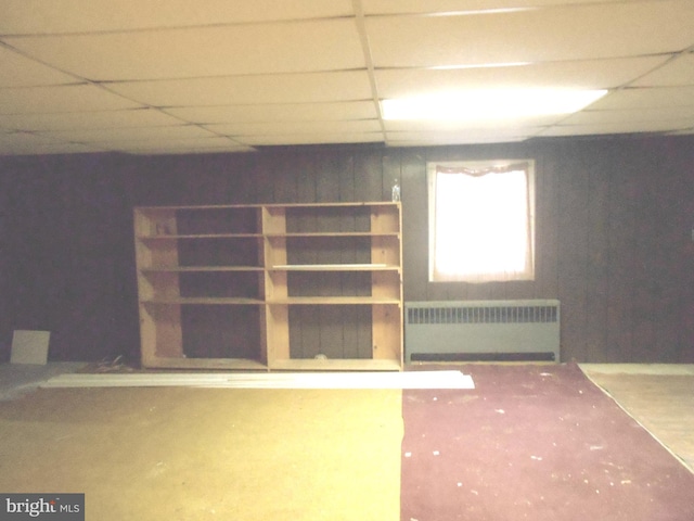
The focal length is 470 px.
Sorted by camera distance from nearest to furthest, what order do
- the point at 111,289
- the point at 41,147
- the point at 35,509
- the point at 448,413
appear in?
the point at 35,509, the point at 448,413, the point at 41,147, the point at 111,289

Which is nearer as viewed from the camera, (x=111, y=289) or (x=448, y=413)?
(x=448, y=413)

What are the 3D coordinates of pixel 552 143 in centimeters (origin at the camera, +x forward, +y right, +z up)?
(438, 189, 107)

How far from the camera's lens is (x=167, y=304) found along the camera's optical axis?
472 centimetres

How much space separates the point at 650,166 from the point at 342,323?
320 cm

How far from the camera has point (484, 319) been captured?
4.51 meters

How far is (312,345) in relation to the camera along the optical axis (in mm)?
4719

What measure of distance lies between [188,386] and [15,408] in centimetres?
127

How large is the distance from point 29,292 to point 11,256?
0.41 meters

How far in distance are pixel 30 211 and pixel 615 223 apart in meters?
5.76

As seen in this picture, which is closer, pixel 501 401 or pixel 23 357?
pixel 501 401

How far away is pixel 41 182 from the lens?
4.84 meters

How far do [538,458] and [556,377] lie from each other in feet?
4.96

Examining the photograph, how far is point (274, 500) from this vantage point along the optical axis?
95.7 inches

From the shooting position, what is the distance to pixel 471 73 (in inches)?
87.0

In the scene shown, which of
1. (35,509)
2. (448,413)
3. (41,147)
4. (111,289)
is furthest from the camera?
(111,289)

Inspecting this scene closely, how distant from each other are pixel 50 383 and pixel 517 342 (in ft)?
14.0

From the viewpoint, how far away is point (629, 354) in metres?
4.49

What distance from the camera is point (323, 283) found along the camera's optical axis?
4660 millimetres

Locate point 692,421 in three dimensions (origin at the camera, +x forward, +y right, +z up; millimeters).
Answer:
(3219, 2342, -1092)

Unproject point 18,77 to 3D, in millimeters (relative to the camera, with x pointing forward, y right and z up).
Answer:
(2105, -1455, 810)

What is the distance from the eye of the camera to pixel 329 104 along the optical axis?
2.75 metres

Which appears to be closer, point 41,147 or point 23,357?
point 41,147
